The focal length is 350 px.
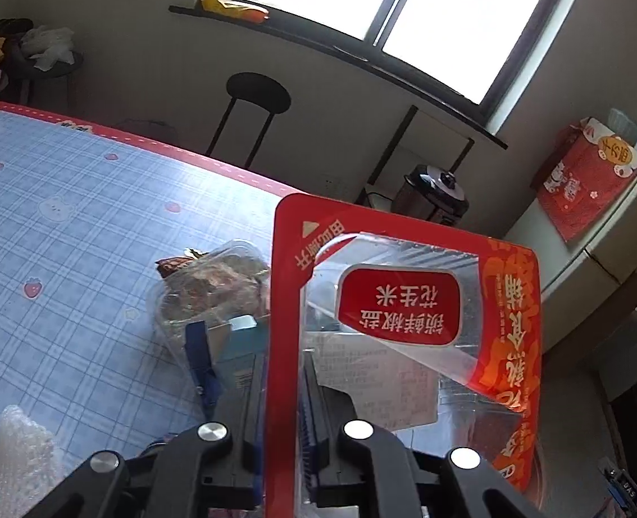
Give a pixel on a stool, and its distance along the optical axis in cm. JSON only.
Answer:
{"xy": [259, 92], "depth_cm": 109.8}

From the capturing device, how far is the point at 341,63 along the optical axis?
1.205m

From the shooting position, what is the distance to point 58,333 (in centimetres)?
29.2

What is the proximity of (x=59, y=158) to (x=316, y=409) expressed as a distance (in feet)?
2.090

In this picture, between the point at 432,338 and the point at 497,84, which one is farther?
the point at 497,84

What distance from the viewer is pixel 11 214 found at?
13.95 inches

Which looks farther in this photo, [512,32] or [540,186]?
[540,186]

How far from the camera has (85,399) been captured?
0.262 m

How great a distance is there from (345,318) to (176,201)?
48.4 cm

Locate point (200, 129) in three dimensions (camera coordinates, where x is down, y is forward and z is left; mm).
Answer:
(-558, 1337, 487)

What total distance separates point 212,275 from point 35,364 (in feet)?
0.715

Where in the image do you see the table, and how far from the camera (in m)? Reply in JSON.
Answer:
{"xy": [0, 235], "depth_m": 0.324}

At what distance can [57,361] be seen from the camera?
27.1 centimetres

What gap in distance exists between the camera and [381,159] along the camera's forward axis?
1.519 meters

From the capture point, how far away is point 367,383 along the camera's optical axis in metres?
0.107

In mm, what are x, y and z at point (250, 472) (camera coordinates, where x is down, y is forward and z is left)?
(46, 64, 14)

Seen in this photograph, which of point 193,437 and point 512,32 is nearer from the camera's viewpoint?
point 193,437

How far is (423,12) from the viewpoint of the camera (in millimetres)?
1170

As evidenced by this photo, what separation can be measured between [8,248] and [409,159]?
152.7cm
